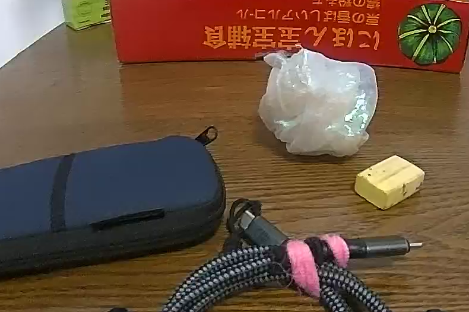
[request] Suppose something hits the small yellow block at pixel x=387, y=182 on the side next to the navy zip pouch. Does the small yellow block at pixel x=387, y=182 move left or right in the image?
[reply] right
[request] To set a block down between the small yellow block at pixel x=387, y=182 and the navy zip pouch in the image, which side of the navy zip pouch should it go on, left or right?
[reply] right
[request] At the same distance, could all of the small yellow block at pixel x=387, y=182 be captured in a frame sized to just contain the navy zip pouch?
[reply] yes
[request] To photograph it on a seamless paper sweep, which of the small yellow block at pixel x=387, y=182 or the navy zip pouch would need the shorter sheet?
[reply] the small yellow block
